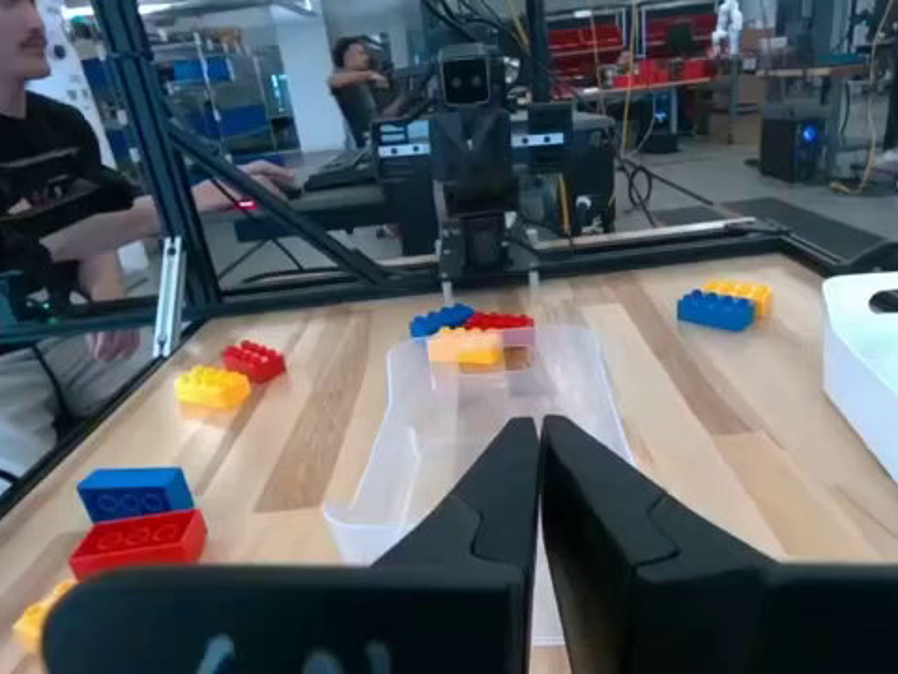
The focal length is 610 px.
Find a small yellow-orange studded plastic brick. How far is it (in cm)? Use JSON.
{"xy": [214, 386], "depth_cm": 53.1}
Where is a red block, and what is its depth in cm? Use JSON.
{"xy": [156, 540], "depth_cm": 34.5}
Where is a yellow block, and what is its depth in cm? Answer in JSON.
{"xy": [738, 289], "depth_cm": 59.7}
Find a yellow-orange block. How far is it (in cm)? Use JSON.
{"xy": [21, 628], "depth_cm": 29.7}
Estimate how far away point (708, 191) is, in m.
4.883
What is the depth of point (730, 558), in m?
0.059
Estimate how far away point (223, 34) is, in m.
4.518
